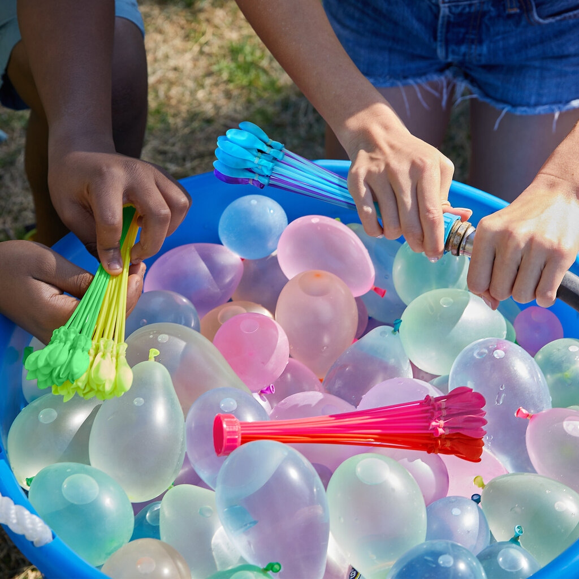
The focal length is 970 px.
(1) Do you think the pink water balloon located at (317, 318) or the spot at pixel (478, 127) is closer to the camera?
Options: the pink water balloon located at (317, 318) | the spot at pixel (478, 127)
Solution: the pink water balloon located at (317, 318)
(2) Which is the closer of the two, the spot at pixel (135, 47) or the purple water balloon located at (197, 274)?
Options: the purple water balloon located at (197, 274) | the spot at pixel (135, 47)
Solution: the purple water balloon located at (197, 274)
(3) Tell me how far into the scene the spot at pixel (325, 83) sits, measured from the camera.
Options: 0.831 meters | 1.633 meters
Solution: 0.831 meters
(4) Estimate the real-world distance between the purple water balloon located at (197, 274) and the spot at pixel (478, 127).
Options: 0.532 meters | 0.377 meters
Solution: 0.377 meters
(5) What is the distance between the camera and the spot at pixel (330, 93)?
Options: 2.149 meters | 0.512 meters | 1.332 meters | 0.826 meters
Solution: 0.826 meters
(6) how far the pink water balloon located at (317, 318) from the spot at pixel (135, 47)
Options: 0.576 meters | 0.378 meters
Solution: 0.378 meters
(7) What is the distance between the spot at pixel (325, 83) and the spot at pixel (330, 93), measured point to point?
Solution: 0.012 meters
